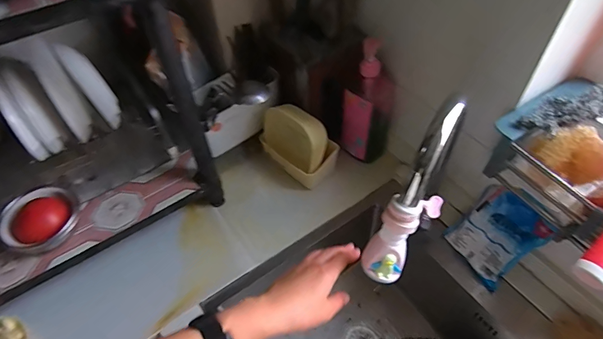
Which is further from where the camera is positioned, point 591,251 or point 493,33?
point 493,33

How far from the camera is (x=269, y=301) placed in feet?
1.352

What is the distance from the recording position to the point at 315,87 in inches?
29.21

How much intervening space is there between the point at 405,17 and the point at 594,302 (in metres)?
0.602

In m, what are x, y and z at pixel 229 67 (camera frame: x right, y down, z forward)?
(-0.145, -0.208, 0.788)

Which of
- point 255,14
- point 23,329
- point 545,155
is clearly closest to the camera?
point 545,155

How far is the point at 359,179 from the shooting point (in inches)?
33.72

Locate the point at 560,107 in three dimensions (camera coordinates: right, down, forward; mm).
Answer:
(355, -85, 532)

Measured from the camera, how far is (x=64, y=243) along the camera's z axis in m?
0.640

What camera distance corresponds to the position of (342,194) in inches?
33.90

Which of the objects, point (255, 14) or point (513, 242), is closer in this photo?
point (513, 242)

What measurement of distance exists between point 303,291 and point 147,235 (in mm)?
418

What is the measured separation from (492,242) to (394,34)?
43.8 cm

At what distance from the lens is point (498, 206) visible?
0.658 m

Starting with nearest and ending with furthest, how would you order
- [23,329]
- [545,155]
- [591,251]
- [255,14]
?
[591,251]
[545,155]
[23,329]
[255,14]

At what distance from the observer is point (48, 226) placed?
619mm

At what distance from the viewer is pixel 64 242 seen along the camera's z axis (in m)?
0.639

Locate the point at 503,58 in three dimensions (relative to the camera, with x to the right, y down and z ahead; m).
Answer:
(0.416, -0.229, 0.798)

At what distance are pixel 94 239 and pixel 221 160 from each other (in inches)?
11.09

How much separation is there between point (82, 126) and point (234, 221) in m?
0.331

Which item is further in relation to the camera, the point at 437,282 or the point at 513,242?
the point at 437,282

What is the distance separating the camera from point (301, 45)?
0.724 metres

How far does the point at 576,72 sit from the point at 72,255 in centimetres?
84.4
